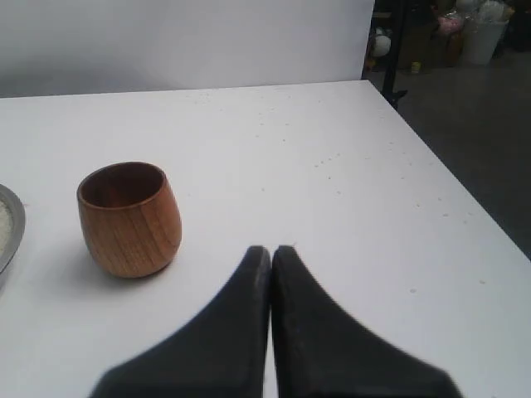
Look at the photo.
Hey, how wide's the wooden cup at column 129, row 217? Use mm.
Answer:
71 millimeters
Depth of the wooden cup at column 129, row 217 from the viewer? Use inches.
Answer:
12 inches
